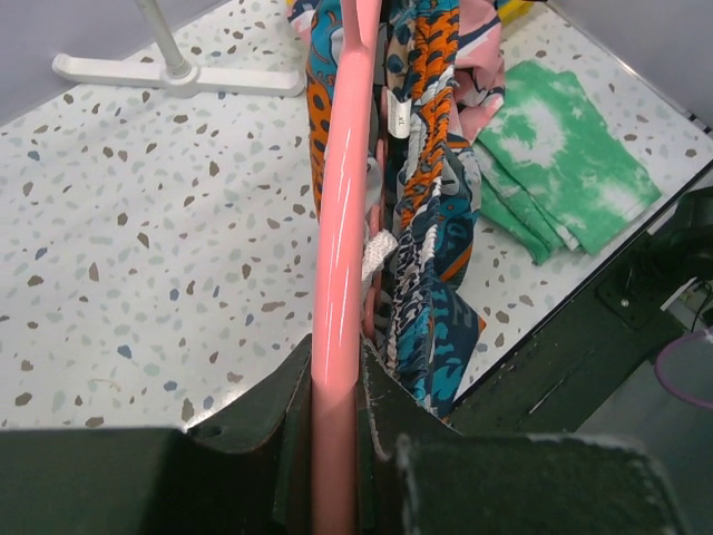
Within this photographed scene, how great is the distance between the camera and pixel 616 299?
562mm

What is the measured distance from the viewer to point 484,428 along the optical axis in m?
0.512

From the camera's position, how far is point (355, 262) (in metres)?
0.109

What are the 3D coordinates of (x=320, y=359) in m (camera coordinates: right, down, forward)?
(-0.010, 0.021, 0.103)

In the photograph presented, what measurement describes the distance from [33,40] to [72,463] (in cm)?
79.9

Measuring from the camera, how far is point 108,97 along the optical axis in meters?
0.648

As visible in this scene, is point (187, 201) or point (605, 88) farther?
point (605, 88)

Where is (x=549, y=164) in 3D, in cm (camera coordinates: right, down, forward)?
(25.5, -14.6, 59.2)

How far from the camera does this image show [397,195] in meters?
0.170

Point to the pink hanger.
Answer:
(341, 212)

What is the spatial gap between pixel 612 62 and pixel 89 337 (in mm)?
873

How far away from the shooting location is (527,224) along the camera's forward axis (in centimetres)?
57.2

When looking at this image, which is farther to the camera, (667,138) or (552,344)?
(667,138)

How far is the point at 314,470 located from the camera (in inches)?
3.84

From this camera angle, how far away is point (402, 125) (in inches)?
6.36

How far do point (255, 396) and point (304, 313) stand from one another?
46.6 cm

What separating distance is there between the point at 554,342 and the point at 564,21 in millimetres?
551

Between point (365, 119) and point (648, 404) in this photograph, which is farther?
point (648, 404)
